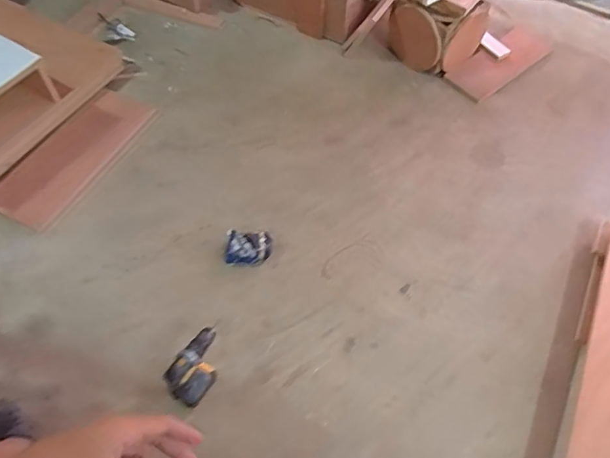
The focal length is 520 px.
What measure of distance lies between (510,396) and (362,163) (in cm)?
95.7

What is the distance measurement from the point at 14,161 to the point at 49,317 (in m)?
0.618

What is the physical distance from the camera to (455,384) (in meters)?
1.507

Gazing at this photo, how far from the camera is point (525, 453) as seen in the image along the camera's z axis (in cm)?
139.5

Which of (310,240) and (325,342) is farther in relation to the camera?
(310,240)

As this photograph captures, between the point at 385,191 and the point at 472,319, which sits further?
the point at 385,191

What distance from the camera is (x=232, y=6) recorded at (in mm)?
2391

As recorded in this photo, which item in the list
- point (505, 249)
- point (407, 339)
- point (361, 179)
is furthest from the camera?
point (361, 179)

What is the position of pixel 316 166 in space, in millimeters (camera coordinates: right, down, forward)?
(43, -230, 1933)

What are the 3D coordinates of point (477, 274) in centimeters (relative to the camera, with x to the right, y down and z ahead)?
(56.9, 15.0, 168.5)

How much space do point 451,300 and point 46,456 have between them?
4.570 ft

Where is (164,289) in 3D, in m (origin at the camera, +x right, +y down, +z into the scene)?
(-0.442, 0.190, 1.680)

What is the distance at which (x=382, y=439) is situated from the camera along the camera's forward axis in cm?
142.4

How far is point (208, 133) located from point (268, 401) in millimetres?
1036

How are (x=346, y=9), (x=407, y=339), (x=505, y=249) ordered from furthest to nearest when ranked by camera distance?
(x=346, y=9), (x=505, y=249), (x=407, y=339)

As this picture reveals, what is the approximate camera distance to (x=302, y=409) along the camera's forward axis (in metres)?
1.472

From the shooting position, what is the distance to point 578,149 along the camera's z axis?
1.955 meters

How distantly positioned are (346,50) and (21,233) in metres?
1.445

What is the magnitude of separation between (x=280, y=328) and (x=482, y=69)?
1421mm

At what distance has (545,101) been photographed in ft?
6.748

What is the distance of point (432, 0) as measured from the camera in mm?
1921

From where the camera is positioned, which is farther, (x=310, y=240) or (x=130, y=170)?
(x=130, y=170)

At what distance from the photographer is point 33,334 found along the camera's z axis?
1613 mm
